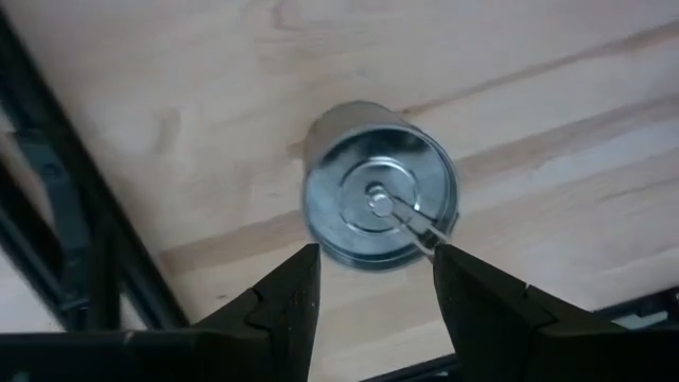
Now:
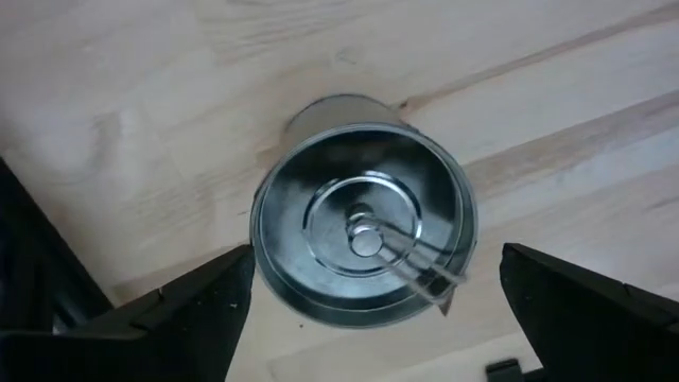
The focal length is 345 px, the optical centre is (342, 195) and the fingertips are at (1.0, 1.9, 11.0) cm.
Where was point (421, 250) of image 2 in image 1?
[418, 218]
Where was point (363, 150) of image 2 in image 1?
[381, 142]
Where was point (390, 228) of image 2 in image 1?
[398, 200]
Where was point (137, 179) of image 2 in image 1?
[190, 164]
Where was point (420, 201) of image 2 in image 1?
[419, 180]
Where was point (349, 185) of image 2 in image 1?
[369, 167]
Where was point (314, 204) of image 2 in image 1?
[344, 181]
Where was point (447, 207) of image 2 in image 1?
[438, 185]
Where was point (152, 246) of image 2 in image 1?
[197, 219]
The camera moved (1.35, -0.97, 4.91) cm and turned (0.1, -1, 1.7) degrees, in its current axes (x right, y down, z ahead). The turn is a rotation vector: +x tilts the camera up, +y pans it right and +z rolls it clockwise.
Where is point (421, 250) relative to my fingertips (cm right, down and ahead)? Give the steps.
Same point in image 1: (418, 218)
Lens distortion: small
With the camera's turn undone = (418, 218) rotated by (-0.1, 1, -1.7) degrees = (425, 216)
Parallax in y = 216 - 250 = -34 px
Pixels from centre = 216 - 195 = 21 px
Depth = (focal length * move down - pixels from centre * move ahead) / parallax = (345 * (-0.97) - 21 * 4.91) / (-34) = (-334.65 - 103.11) / (-34) = -437.76 / (-34) = 12.9 cm
Right of the camera = (x - centre x) * depth / focal length = (421 - 342) * 12.9 / 345 = 3.0 cm
Down from the camera = (y - centre y) * depth / focal length = (250 - 195) * 12.9 / 345 = 2.1 cm
Offset = (right, down, depth) - fingertips = (3.0, 2.1, 12.9) - (1.0, 1.9, 11.0) = (2.0, 0.2, 1.9) cm
Between the fingers? no
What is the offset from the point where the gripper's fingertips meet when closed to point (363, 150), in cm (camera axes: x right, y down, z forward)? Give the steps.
Same point in image 1: (381, 142)
Lens distortion: small
With the camera's turn undone = (381, 142) rotated by (-0.1, 1, -1.7) degrees = (386, 141)
Parallax in x = 386 - 363 = 23 px
Pixels from centre = 386 - 342 = 44 px
Depth = (focal length * move right - pixels from centre * move ahead) / parallax = (345 * 1.35 - 44 * 4.91) / 23 = (465.75 - 216.04) / 23 = 249.71 / 23 = 10.9 cm
Right of the camera = (x - centre x) * depth / focal length = (363 - 342) * 10.9 / 345 = 0.7 cm
Down from the camera = (y - centre y) * depth / focal length = (150 - 195) * 10.9 / 345 = -1.4 cm
Offset = (right, down, depth) - fingertips = (0.7, -1.4, 10.9) - (1.0, 1.9, 11.0) = (-0.3, -3.3, -0.1) cm
Between the fingers? no
